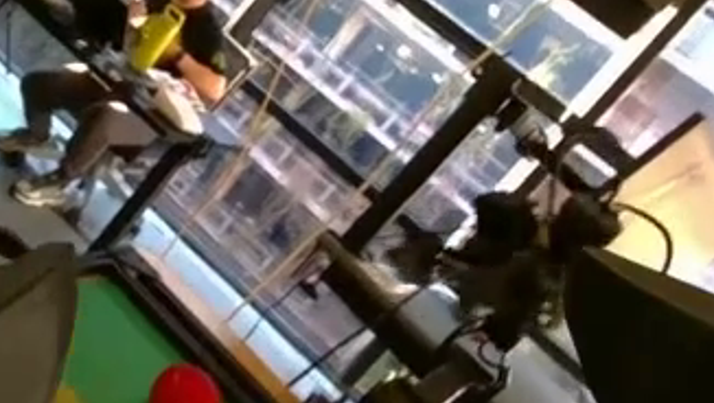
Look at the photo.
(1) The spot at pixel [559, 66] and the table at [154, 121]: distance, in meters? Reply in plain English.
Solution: The 3D distance between the spot at pixel [559, 66] and the table at [154, 121] comes to 1.940 meters.
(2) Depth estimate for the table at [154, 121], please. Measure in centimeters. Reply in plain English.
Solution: In camera coordinates, the table at [154, 121] has a depth of 198.4 centimeters.
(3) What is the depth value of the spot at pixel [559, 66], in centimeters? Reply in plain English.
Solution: The z-distance from the camera to the spot at pixel [559, 66] is 322.8 centimeters.
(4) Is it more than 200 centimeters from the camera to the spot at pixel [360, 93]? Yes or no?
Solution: yes
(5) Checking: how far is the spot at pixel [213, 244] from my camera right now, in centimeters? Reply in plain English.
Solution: The distance between the lens and the spot at pixel [213, 244] is 339.4 centimeters.
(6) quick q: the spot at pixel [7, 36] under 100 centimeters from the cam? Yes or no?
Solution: no
